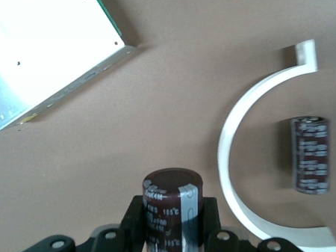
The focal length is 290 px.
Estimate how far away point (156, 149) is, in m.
0.268
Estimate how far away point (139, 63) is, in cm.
25.5
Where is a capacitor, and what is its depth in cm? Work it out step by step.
Pixel: (169, 232)
Endpoints: (146, 223), (200, 223)
Size in the image = 200 - 146 = 54 px
Actual size ≈ 2.5 cm
Distance from the camera = focal length * actual size / size in the image = 290 * 2.5 / 54 = 13.4 cm
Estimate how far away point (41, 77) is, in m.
0.223
